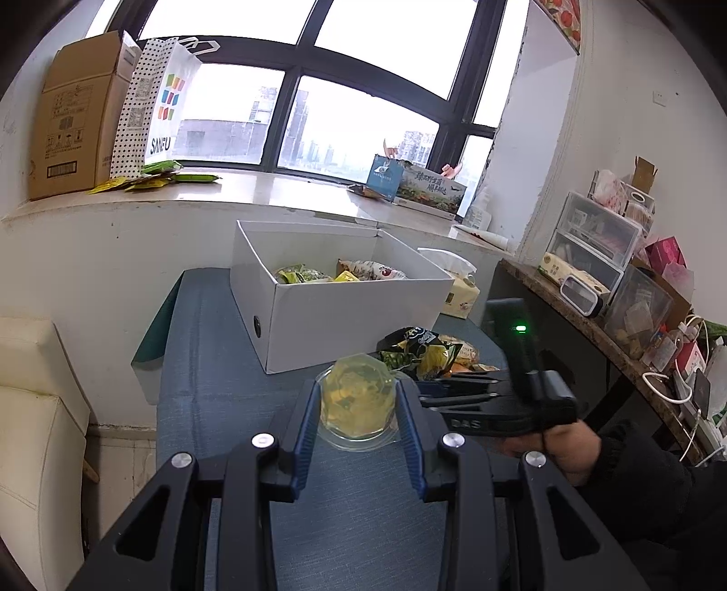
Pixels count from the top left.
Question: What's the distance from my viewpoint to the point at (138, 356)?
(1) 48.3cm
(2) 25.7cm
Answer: (1) 48.3cm

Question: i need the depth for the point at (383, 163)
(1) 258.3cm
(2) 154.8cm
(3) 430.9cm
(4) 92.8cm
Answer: (4) 92.8cm

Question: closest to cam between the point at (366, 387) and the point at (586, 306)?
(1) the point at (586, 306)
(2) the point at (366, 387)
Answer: (2) the point at (366, 387)

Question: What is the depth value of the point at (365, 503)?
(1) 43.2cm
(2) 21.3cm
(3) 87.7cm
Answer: (2) 21.3cm

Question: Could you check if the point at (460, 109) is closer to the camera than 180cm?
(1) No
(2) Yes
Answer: (2) Yes

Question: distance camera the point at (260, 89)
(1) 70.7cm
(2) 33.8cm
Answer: (1) 70.7cm

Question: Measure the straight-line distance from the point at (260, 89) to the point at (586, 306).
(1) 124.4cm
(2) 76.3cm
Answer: (1) 124.4cm

